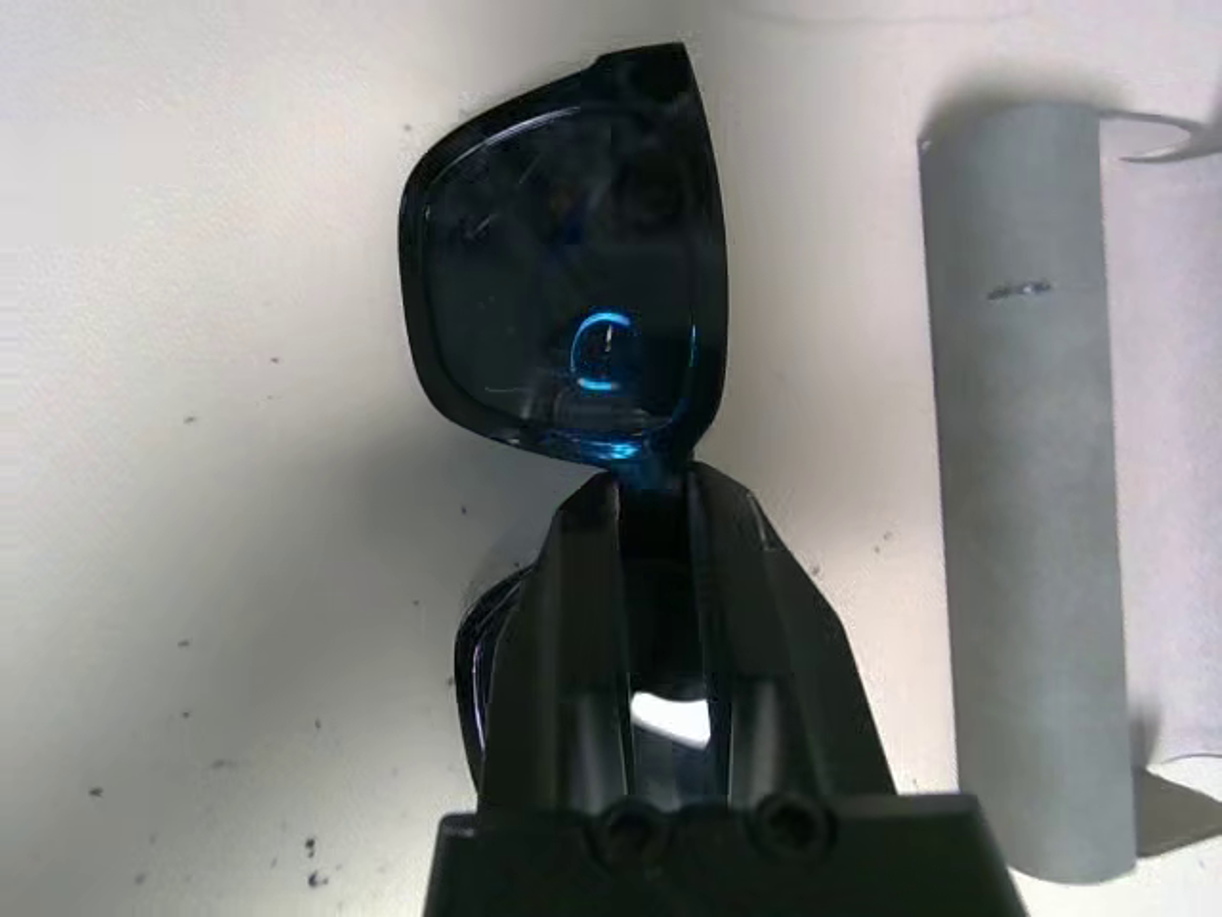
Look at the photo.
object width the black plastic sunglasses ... 6 cm
